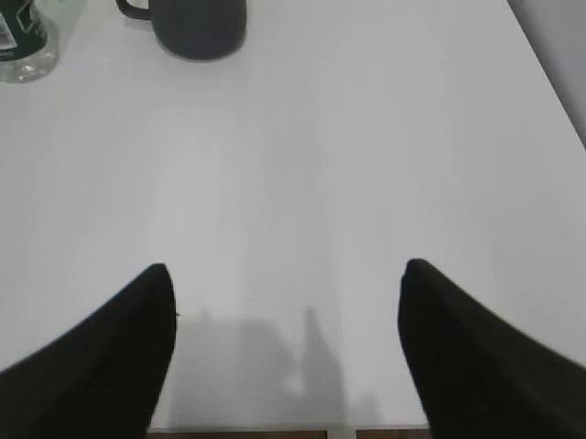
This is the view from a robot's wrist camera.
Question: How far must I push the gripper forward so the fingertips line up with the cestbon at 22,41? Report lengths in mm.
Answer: 288 mm.

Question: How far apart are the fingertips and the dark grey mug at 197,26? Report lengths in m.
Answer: It's 0.325 m.

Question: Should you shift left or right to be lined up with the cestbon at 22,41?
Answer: The answer is left.

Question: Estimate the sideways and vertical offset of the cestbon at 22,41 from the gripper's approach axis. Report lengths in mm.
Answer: It's 208 mm left and 41 mm up.

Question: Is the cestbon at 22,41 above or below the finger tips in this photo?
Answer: The cestbon at 22,41 appears above the finger tips in the photo.

